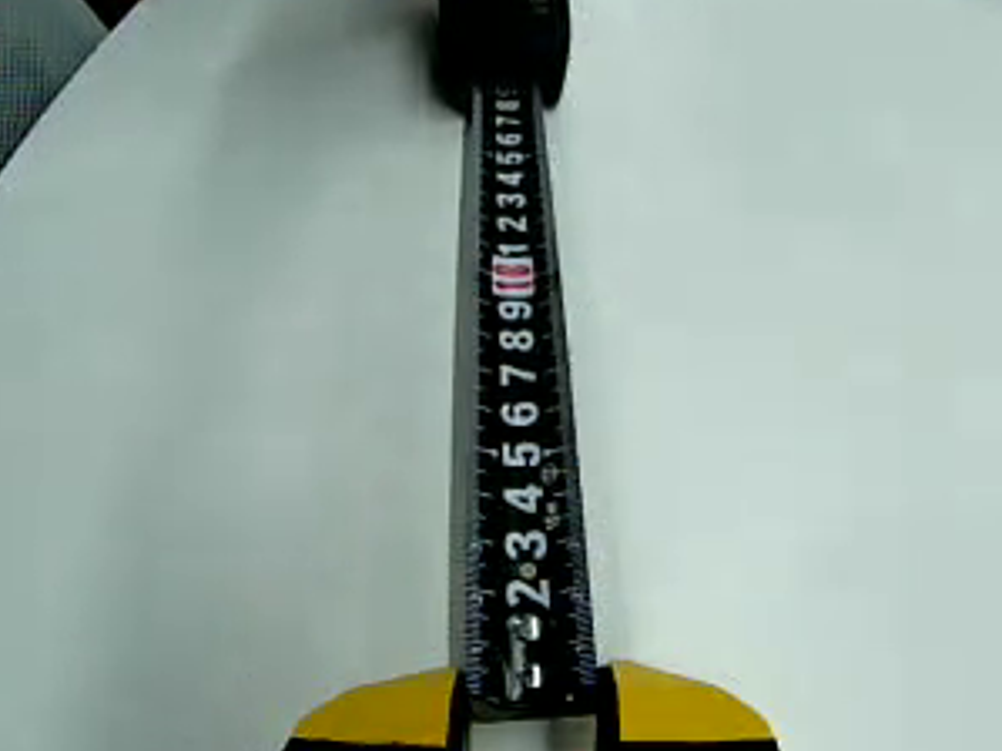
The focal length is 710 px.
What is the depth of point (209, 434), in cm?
16.5
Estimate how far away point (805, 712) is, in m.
0.12
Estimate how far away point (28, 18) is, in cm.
29.4
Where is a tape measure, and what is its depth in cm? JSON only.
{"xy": [531, 658], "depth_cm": 11.9}
